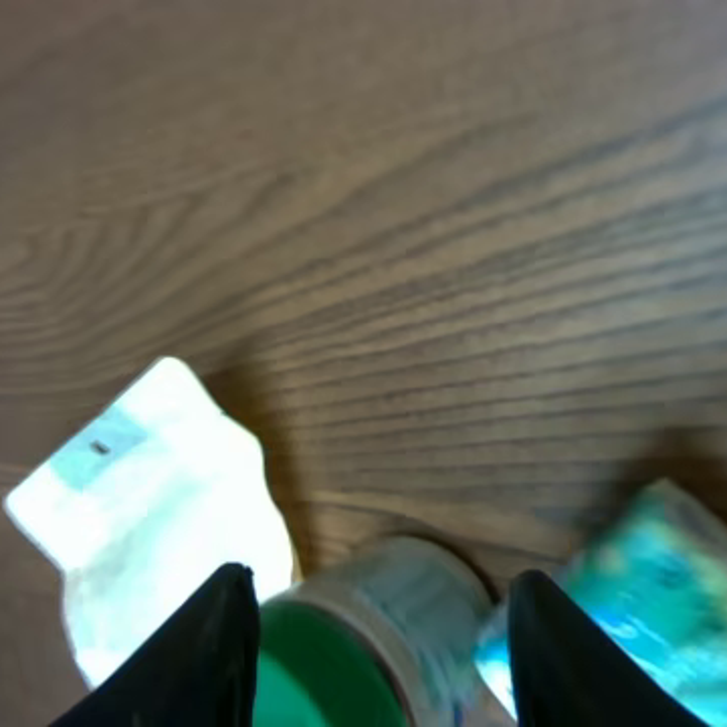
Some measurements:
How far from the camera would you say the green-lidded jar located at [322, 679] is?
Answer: 15.0 cm.
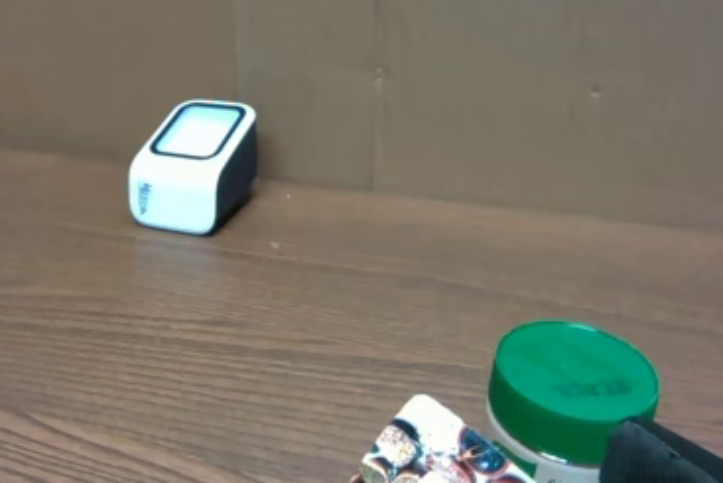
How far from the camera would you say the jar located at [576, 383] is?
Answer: 26.1 cm.
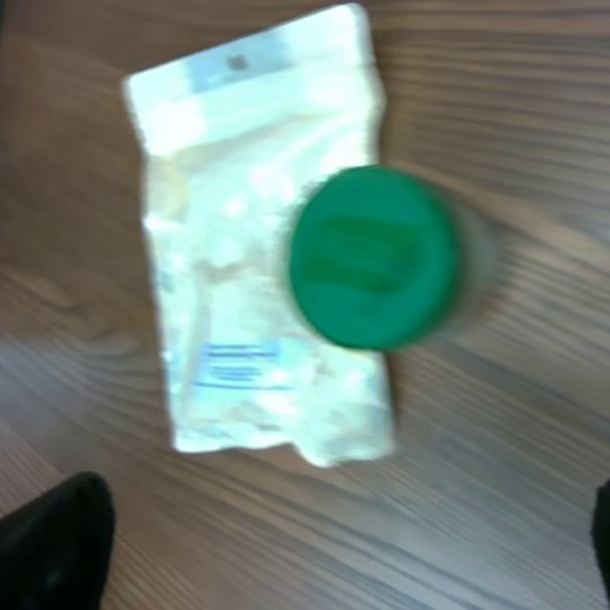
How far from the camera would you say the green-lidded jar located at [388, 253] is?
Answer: 18.8 cm.
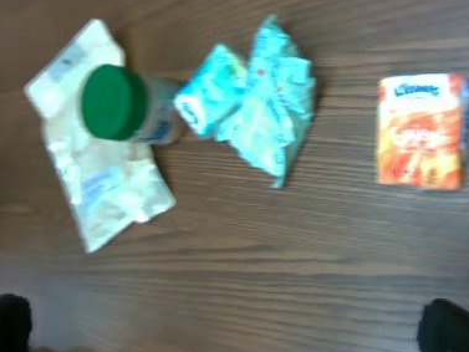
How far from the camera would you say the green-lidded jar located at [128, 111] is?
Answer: 33.7 cm.
